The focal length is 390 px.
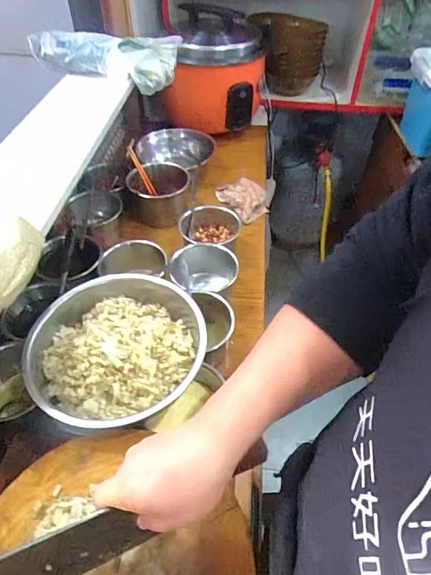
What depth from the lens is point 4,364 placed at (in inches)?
28.66

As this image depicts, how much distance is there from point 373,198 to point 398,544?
1.786 m

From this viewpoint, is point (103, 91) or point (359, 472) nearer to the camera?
point (359, 472)

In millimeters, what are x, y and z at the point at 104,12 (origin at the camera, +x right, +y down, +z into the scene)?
(-302, -751, 1070)

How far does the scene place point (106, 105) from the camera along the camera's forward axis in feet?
3.365

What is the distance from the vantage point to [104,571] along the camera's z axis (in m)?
0.386

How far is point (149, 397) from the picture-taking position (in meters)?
0.527

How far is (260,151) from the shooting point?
1238 millimetres

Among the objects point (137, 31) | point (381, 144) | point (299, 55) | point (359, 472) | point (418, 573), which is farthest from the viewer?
point (381, 144)

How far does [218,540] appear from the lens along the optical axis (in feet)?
1.365

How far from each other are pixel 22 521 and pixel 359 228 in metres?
1.771

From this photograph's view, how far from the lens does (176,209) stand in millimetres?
895

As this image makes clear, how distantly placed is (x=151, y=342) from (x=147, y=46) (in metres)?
0.720

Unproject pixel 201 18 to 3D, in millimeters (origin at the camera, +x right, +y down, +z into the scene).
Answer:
(-40, -744, 1081)

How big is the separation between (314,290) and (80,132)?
4.188 feet

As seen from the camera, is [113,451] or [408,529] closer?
[408,529]

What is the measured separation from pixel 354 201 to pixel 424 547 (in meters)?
1.752

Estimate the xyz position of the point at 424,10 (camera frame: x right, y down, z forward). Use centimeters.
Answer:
(70.7, -93.6, 132.2)

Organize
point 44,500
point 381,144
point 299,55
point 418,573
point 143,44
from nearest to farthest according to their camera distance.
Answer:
point 418,573 < point 44,500 < point 143,44 < point 299,55 < point 381,144

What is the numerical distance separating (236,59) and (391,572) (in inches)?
44.38

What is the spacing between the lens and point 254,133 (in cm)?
123.8

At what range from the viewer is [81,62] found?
926 millimetres

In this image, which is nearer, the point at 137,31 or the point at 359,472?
the point at 359,472
